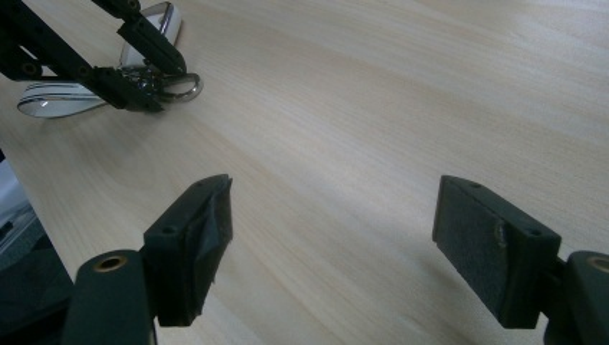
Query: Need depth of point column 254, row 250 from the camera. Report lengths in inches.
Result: 5.7 inches
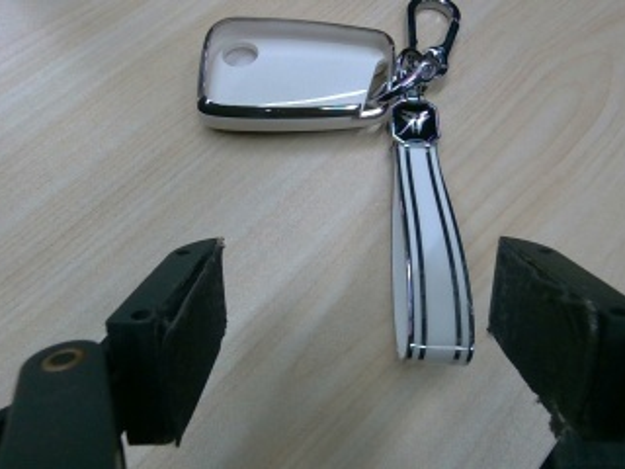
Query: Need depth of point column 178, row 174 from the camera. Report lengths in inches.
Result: 5.7 inches
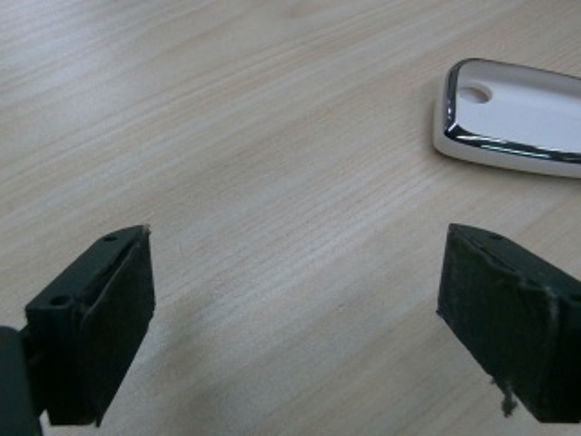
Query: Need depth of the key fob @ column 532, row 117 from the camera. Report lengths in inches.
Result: 5.6 inches
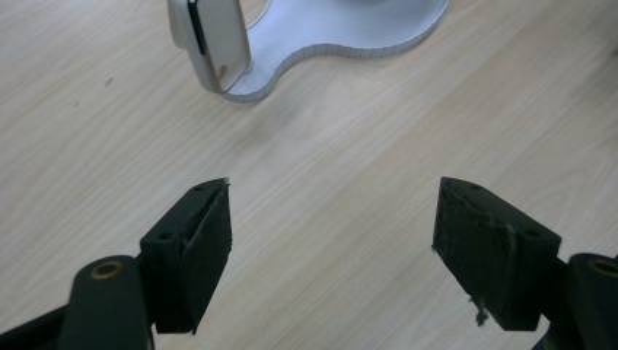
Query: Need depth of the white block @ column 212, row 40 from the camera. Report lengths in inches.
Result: 6.6 inches
